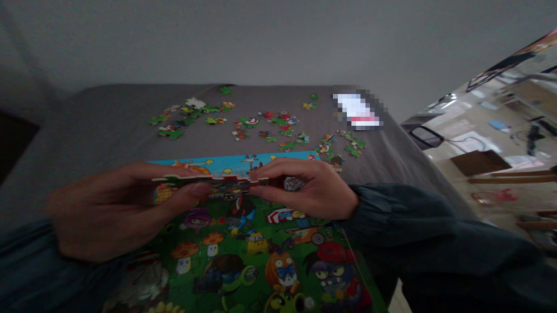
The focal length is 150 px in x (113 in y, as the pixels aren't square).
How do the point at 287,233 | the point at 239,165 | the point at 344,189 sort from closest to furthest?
the point at 344,189 → the point at 287,233 → the point at 239,165

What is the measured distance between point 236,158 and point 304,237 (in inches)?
7.48

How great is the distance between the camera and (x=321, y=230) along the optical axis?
20.9 cm

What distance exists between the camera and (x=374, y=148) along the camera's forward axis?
318 mm

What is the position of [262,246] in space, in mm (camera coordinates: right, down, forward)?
(-21, 155, 187)

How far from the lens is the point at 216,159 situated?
0.250 m

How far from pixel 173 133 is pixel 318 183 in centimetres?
27.2

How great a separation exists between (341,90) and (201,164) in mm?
448

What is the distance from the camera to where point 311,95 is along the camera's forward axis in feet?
1.254

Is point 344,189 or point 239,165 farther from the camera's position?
point 239,165

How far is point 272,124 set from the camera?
311 millimetres

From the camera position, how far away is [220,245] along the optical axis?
18.2 centimetres

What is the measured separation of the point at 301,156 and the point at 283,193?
14.6 cm

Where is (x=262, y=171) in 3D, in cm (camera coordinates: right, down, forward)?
(-1.7, 2.2, 15.3)

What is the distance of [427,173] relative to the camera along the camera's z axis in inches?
11.82

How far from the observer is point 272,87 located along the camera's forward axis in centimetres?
37.8

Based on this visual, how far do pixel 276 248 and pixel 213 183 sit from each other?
15.6 cm

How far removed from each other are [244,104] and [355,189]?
309 millimetres

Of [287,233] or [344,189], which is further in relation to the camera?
[287,233]

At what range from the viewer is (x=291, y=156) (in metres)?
0.276

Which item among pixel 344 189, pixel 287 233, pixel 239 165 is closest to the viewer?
pixel 344 189

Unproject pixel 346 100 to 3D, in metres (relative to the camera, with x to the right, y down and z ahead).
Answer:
(0.189, -0.208, 0.403)
